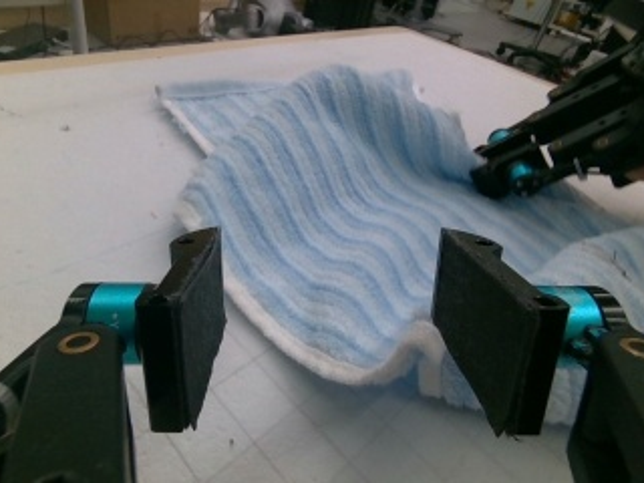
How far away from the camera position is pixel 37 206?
0.19 m

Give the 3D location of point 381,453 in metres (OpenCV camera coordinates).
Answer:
(0.019, 0.068, 0.142)

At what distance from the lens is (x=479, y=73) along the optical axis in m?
0.56

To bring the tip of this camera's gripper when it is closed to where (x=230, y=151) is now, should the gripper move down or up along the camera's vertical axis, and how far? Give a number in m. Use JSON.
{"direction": "up", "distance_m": 0.049}

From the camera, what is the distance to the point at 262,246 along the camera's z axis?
196mm

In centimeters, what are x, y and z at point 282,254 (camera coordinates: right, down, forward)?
(-1.8, 0.6, 19.8)

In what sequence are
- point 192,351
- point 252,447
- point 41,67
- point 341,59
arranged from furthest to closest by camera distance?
point 341,59
point 41,67
point 252,447
point 192,351

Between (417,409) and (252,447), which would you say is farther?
(417,409)

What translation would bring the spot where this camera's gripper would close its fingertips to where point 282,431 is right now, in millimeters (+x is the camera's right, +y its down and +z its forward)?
(-14, 55, 26)

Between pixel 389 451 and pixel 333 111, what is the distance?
0.17m

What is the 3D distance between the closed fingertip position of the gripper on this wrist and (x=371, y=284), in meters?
0.08

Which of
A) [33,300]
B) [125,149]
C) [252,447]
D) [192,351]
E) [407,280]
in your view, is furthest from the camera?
[125,149]

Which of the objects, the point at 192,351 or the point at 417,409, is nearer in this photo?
the point at 192,351

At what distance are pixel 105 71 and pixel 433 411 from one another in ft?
1.09

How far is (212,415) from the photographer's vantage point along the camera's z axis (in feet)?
0.45

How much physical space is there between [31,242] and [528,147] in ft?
0.87

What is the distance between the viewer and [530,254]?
244 millimetres

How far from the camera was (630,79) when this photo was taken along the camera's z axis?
24.0cm

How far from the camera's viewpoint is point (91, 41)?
6.382ft

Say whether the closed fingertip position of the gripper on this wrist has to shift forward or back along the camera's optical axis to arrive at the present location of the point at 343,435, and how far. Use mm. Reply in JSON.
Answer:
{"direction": "forward", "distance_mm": 30}

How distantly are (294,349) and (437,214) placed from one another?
12.8 cm

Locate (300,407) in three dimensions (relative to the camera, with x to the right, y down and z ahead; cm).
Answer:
(-0.7, 5.6, 14.7)

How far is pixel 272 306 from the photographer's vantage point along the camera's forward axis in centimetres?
17.5

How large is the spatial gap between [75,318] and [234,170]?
0.14m

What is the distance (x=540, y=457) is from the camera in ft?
0.50

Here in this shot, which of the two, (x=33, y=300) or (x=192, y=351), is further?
(x=33, y=300)

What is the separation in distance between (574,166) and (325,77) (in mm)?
145
